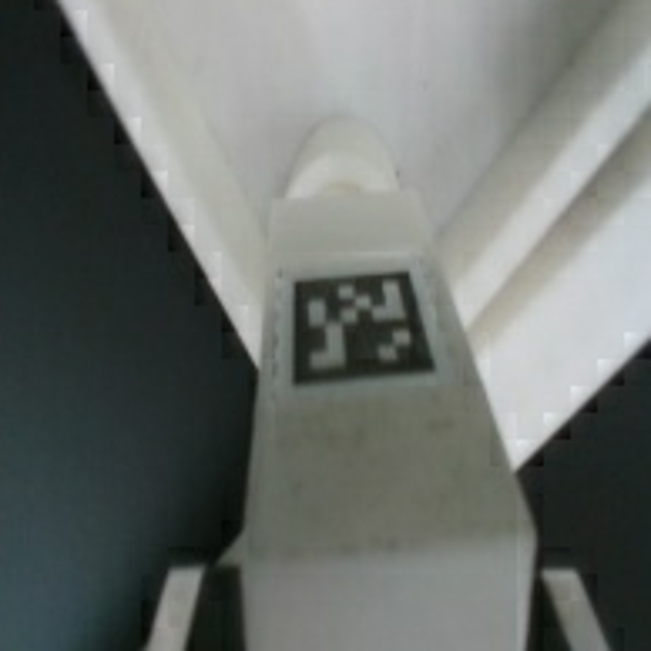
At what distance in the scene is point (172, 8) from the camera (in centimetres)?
14.2

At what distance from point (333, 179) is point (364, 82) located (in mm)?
25

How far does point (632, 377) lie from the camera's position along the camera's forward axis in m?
0.156

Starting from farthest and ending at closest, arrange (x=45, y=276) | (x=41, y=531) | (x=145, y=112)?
(x=41, y=531) > (x=45, y=276) > (x=145, y=112)

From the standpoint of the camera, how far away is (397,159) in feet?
0.482

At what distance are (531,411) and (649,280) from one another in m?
0.031

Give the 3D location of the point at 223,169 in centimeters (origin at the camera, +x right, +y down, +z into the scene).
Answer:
(-2.7, -2.3, 14.1)

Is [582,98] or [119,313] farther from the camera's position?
[119,313]

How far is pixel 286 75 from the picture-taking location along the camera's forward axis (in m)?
0.144

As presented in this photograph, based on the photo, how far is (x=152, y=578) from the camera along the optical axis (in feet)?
0.601

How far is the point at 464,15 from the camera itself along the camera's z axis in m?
0.138

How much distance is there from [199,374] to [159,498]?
30mm

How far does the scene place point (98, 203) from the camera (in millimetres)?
157

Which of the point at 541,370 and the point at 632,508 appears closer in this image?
the point at 541,370

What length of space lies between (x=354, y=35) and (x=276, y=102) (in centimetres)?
2.3

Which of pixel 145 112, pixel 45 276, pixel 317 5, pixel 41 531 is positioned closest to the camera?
pixel 145 112

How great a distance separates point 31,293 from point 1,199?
0.057 ft

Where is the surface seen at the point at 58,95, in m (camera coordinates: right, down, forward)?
(-0.075, -0.036, 0.151)

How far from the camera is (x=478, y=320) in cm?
12.8

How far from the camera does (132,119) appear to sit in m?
0.117

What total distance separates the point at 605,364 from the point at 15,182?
0.536ft

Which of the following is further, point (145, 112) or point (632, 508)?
point (632, 508)

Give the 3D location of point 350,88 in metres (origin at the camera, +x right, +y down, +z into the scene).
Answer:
(0.007, -0.036, 0.144)
